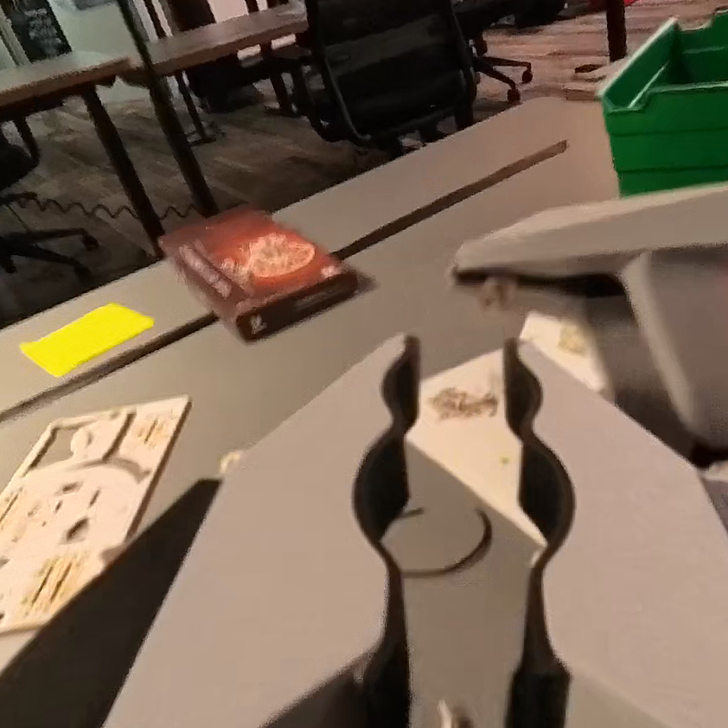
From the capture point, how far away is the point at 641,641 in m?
0.067

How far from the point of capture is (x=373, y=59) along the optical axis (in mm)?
2168

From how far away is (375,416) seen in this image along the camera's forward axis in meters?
0.108

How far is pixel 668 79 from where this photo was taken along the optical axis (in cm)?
54.4

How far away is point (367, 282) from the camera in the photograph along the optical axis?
537 mm

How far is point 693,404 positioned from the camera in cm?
14.8

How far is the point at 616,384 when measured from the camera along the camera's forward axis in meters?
0.176

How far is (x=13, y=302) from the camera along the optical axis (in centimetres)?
279.6

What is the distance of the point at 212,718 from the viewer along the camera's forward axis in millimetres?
66
